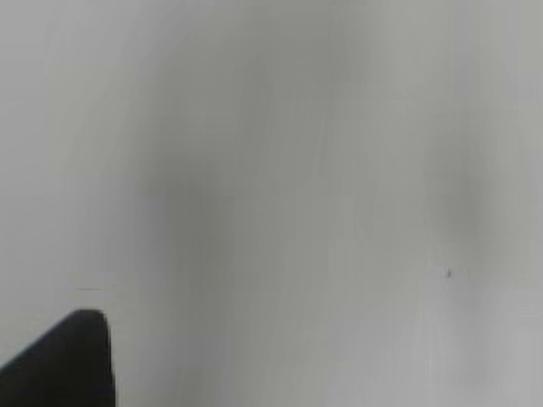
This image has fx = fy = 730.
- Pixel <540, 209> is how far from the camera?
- 27.9 centimeters.
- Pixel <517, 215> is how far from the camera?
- 28.0 centimeters.
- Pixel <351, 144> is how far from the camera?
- 29.5 centimeters.
